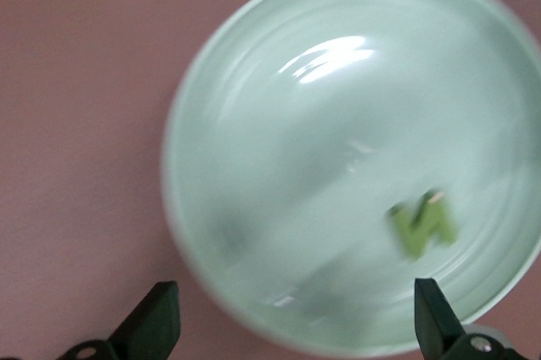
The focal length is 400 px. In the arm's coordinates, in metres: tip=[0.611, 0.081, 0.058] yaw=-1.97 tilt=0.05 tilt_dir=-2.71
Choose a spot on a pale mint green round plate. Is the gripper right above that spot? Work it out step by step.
Pale mint green round plate: at (372, 83)
Spot straight below the gripper: (298, 234)
Offset right in the image ≈ 0.040 m
Offset up in the image ≈ 0.082 m
Image right, in the arm's axes = (cos(yaw), sin(yaw)) = (cos(-1.97), sin(-1.97)) = (-0.389, -0.921)
Image up, in the arm's axes = (-sin(yaw), cos(yaw)) = (0.921, -0.389)
Move = offset right · image right + offset up · image up = 0.040 · (-0.389, -0.921) + 0.082 · (0.921, -0.389) = (0.060, -0.069) m
New position = tip + move = (0.611, 0.081) + (0.060, -0.069) = (0.671, 0.012) m
Length of the move = √(0.060² + (-0.069)²) = 0.091 m
Lined up (within 0.02 m)? 0.091 ≥ 0.02, so no
